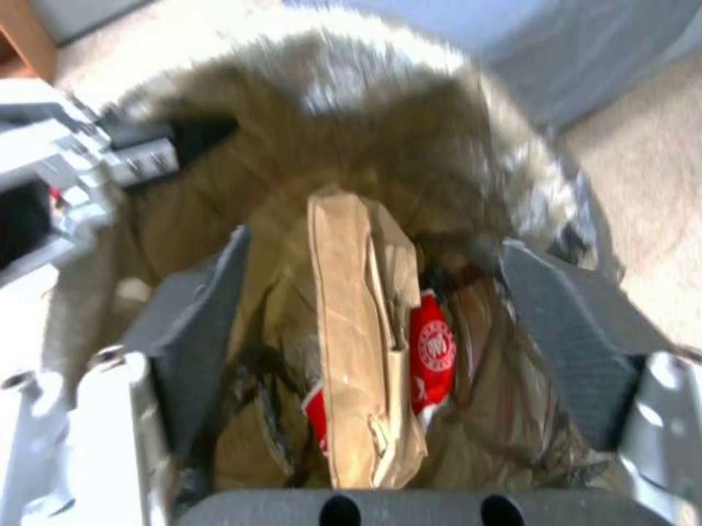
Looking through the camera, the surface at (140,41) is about 137.2 cm away.
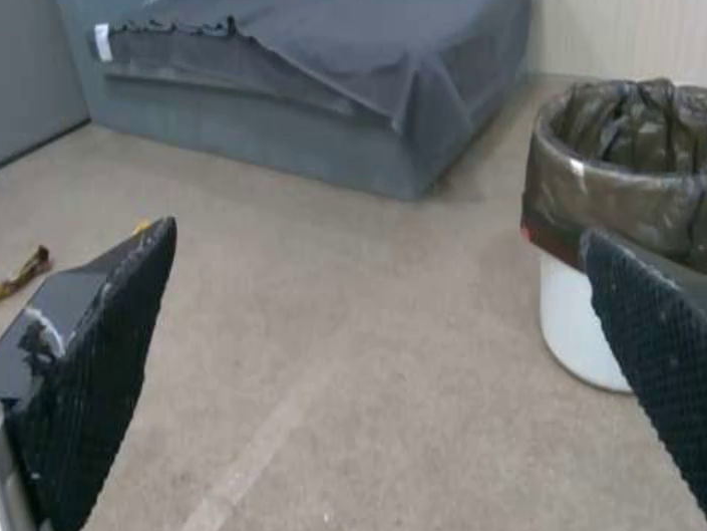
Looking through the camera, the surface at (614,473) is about 61.5 cm away.
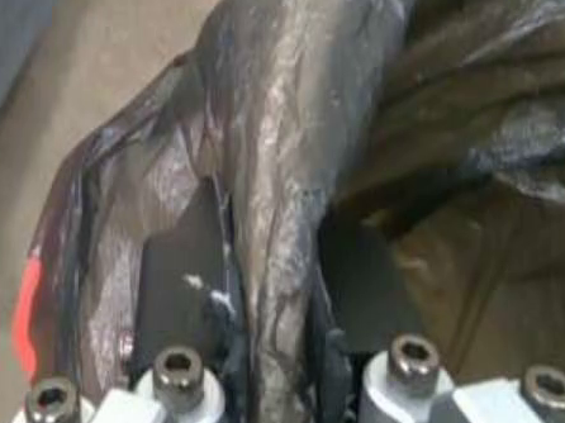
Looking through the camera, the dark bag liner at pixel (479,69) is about 19.6 cm away.
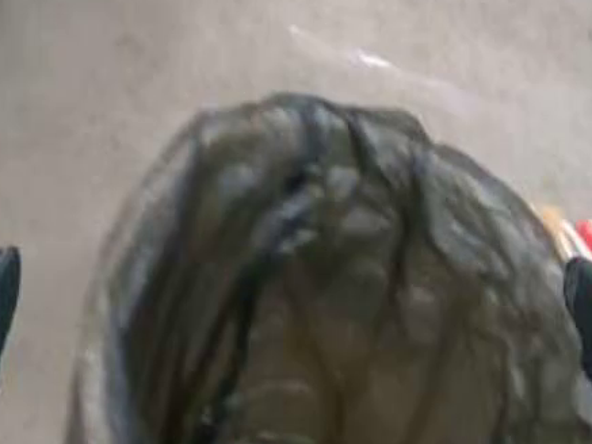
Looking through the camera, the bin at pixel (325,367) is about 46.8 cm away.
